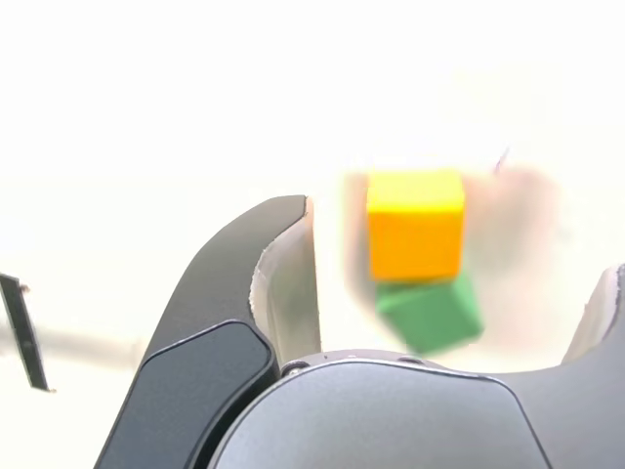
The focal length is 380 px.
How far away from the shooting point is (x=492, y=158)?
7.18 inches

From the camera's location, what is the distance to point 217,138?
0.202 metres

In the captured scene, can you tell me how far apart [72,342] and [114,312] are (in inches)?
2.66

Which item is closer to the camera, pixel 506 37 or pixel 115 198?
pixel 506 37

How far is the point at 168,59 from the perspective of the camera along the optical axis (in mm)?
185

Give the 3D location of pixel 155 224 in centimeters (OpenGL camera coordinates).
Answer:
(-9.7, 0.7, -23.9)

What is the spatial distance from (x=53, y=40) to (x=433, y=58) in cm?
18.6

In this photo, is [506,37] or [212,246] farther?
[506,37]

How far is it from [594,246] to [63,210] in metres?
0.313

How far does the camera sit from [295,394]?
0.189 feet

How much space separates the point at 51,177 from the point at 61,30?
0.089 metres

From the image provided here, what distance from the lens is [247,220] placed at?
0.100m

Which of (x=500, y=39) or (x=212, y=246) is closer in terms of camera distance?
(x=212, y=246)

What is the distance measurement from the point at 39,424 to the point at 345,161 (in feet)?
1.466

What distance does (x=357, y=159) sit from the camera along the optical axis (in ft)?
0.638

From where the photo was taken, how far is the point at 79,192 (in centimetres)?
23.7

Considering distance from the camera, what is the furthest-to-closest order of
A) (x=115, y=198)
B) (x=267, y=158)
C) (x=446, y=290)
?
(x=115, y=198) > (x=267, y=158) > (x=446, y=290)

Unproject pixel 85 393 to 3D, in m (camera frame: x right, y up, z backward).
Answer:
(-0.213, -0.150, -0.359)

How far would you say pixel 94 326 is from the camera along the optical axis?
304 mm

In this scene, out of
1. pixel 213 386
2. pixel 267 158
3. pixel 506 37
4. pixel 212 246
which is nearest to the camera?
pixel 213 386

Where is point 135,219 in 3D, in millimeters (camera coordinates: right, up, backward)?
(-110, 10, -240)

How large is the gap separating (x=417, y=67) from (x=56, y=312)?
31.5 cm

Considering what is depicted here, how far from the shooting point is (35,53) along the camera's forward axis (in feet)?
0.639
